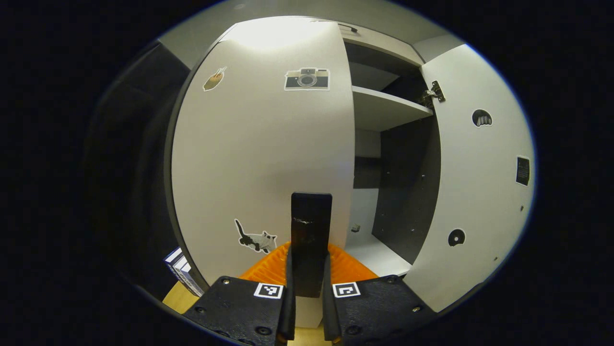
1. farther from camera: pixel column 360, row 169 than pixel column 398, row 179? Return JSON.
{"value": true}
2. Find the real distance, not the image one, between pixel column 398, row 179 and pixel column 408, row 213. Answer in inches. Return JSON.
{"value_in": 4.8}
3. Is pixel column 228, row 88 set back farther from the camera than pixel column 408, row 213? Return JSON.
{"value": false}
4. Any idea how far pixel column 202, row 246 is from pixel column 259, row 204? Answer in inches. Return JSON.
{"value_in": 5.4}
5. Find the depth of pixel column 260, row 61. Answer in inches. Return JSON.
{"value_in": 6.6}
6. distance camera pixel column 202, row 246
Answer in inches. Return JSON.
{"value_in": 6.8}
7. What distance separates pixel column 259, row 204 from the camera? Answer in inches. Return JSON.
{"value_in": 7.0}
